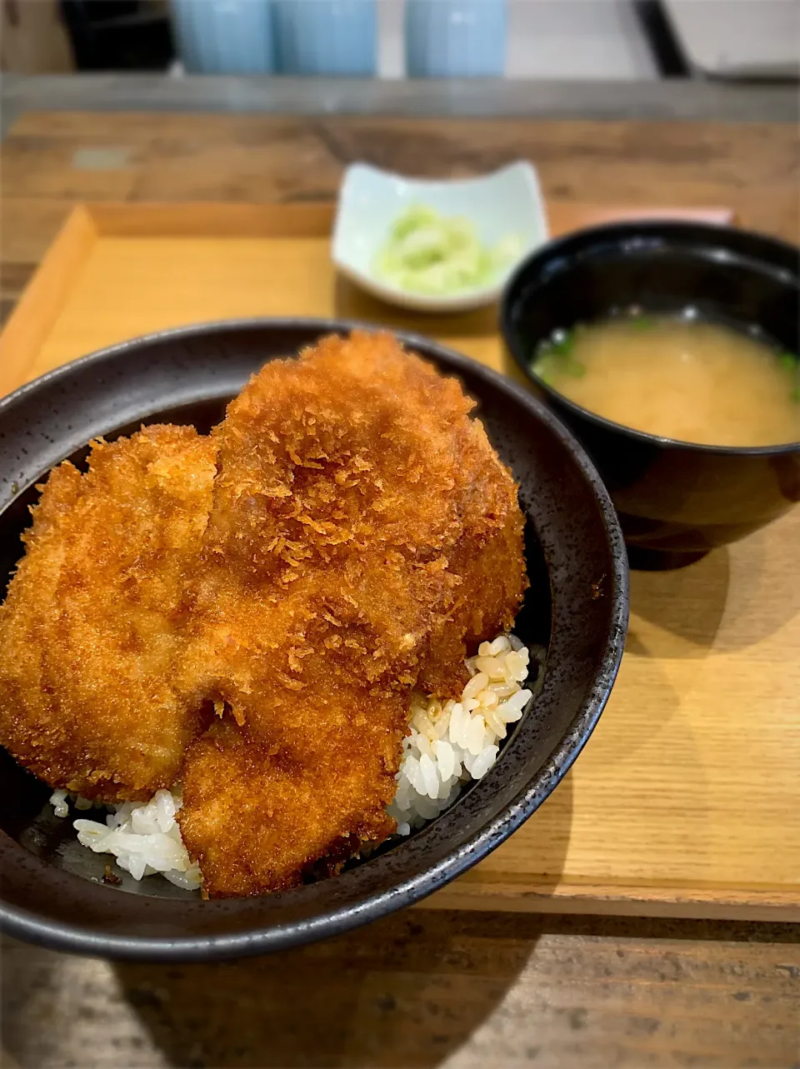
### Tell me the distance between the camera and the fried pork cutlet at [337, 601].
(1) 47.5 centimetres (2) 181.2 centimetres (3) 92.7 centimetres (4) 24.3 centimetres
4

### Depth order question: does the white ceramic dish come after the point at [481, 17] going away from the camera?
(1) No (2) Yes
1

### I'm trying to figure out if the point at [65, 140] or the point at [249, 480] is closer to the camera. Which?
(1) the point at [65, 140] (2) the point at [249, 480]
2

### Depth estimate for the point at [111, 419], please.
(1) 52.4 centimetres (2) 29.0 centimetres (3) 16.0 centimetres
2

